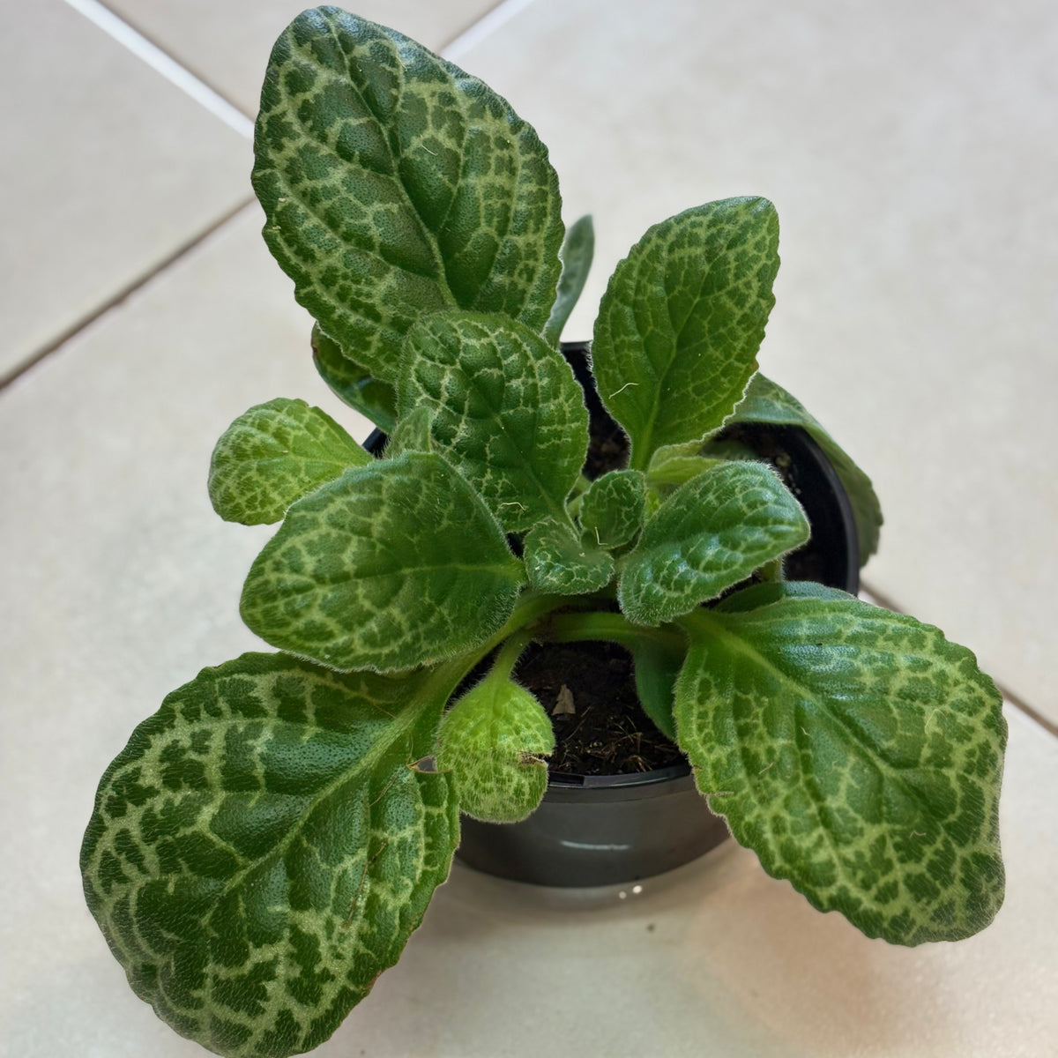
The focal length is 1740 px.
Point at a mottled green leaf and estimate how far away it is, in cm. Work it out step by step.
Location: (398, 189)
Opposite edges: (285, 33), (532, 328)
Size in the image = sqrt((532 - 285)^2 + (328 - 33)^2) = 385 px
True size: about 8.5 cm
Depth = focal length * true size / size in the image = 1740 * 8.5 / 385 = 38.4 cm
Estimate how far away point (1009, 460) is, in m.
0.559
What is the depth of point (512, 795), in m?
0.347
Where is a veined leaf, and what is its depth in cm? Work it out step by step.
Location: (851, 761)
Opposite edges: (714, 612), (990, 920)
Size in the image = sqrt((990 - 714)^2 + (920 - 612)^2) = 414 px
True size: about 8.4 cm
Depth = focal length * true size / size in the image = 1740 * 8.4 / 414 = 35.3 cm
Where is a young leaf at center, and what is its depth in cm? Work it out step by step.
Location: (499, 412)
Opposite edges: (434, 314), (562, 517)
Size in the image = sqrt((562 - 434)^2 + (517 - 314)^2) = 240 px
True size: about 5.2 cm
Depth = focal length * true size / size in the image = 1740 * 5.2 / 240 = 37.7 cm
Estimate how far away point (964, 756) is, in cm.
34.9
